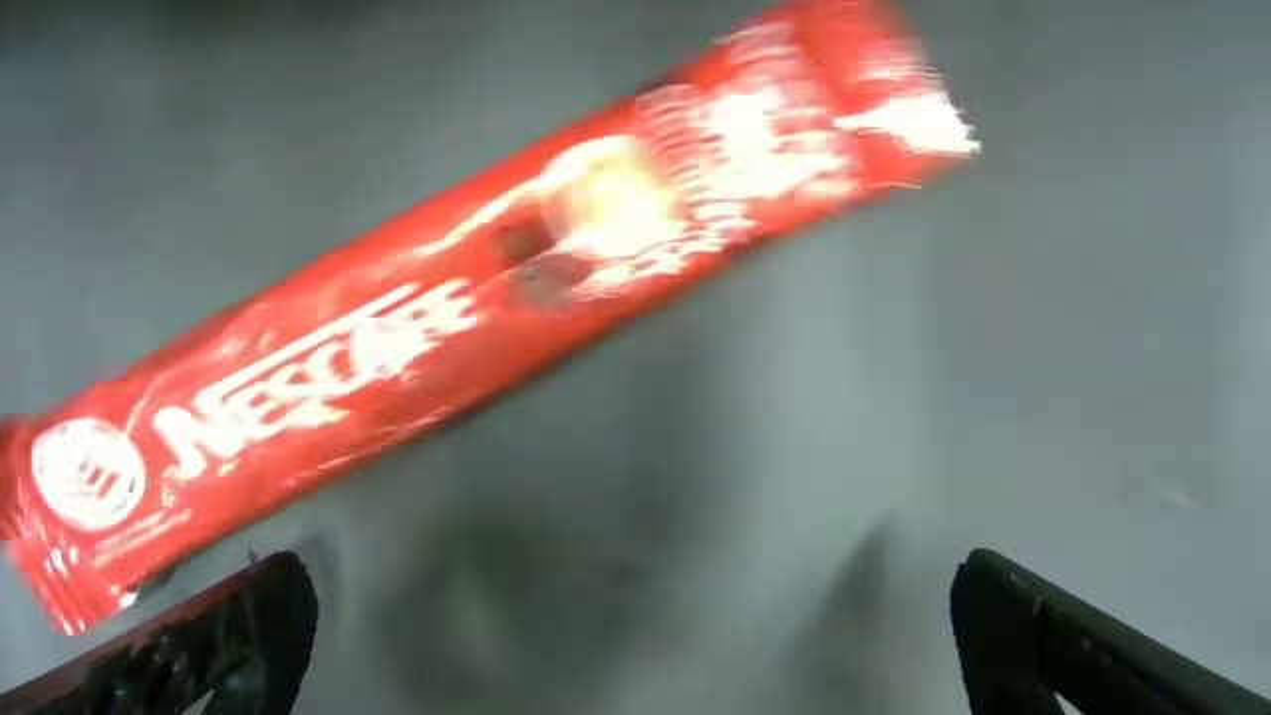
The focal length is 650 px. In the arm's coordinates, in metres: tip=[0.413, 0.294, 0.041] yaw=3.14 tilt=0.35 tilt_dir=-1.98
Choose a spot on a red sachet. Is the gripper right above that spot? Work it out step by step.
Red sachet: at (479, 298)
Spot straight below the gripper: (616, 536)
Gap right in the picture ≈ -0.022 m
Gap up in the picture ≈ 0.042 m
Picture right, in the arm's axes = (cos(yaw), sin(yaw)) = (cos(3.14), sin(3.14)) = (-1.000, 0.002)
Picture up, in the arm's axes = (-sin(yaw), cos(yaw)) = (-0.002, -1.000)
Move = gap right × picture right + gap up × picture up = -0.022 × (-1.000, 0.002) + 0.042 × (-0.002, -1.000) = (0.022, -0.042) m
Goal = tip + move = (0.413, 0.294) + (0.022, -0.042) = (0.435, 0.252) m
Distance to move = √(0.022² + (-0.042)²) = 0.047 m
Lined up (within 0.02 m)? 0.047 ≥ 0.02, so no
